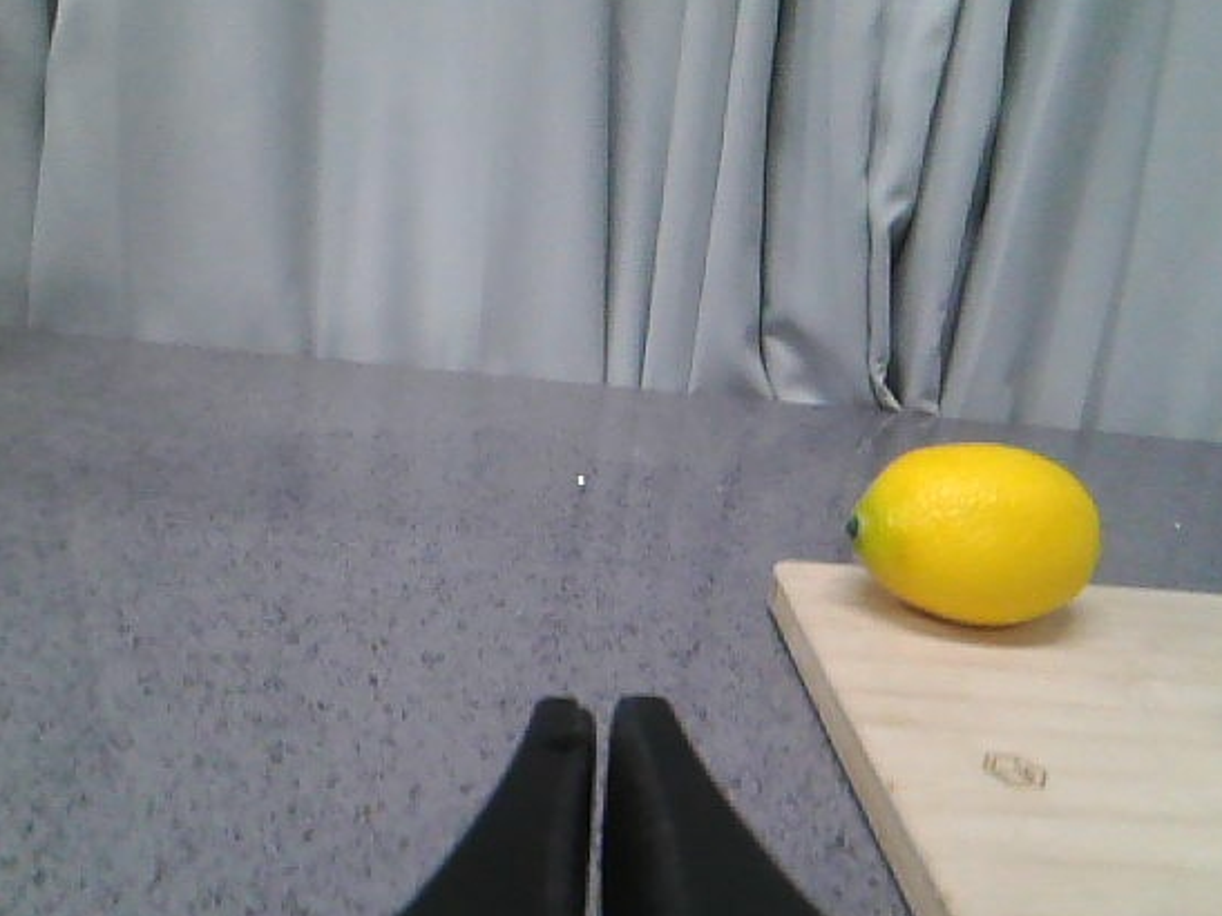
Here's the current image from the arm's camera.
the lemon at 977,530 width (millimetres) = 84
